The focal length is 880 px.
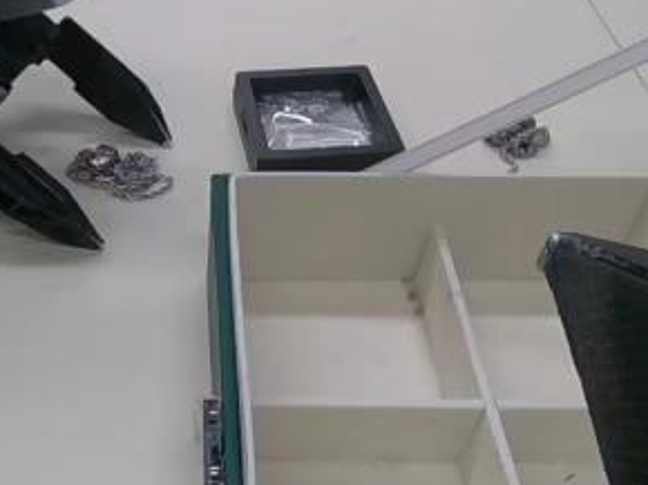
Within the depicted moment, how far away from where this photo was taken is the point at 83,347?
323 millimetres

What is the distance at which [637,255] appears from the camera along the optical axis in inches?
3.84

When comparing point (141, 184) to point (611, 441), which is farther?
point (141, 184)

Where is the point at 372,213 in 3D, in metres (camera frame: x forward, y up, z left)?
(0.329, 0.011, -0.016)

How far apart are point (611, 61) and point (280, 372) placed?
15.2 centimetres

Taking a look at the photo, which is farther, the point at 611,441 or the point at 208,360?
the point at 208,360

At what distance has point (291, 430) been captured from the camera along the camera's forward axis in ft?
0.925

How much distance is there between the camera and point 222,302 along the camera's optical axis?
0.280 metres

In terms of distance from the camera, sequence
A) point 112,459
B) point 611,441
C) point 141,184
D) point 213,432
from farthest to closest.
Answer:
1. point 141,184
2. point 112,459
3. point 213,432
4. point 611,441

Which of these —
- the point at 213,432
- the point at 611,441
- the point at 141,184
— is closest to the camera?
the point at 611,441

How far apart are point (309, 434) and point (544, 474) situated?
0.080 metres

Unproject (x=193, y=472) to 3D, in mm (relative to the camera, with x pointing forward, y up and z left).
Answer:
(295, -77, 44)

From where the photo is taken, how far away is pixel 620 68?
29.7 centimetres

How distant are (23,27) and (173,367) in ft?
0.492

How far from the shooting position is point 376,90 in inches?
16.61

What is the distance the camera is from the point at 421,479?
0.298 m

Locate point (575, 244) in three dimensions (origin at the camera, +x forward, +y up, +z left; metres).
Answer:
(0.105, 0.000, -0.028)

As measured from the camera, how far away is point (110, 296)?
340 millimetres

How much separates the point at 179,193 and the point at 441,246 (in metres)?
0.120

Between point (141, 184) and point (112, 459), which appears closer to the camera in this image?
point (112, 459)

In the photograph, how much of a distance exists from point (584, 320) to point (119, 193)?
0.991 ft

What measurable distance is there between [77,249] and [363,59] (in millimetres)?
192

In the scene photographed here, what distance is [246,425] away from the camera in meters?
0.240
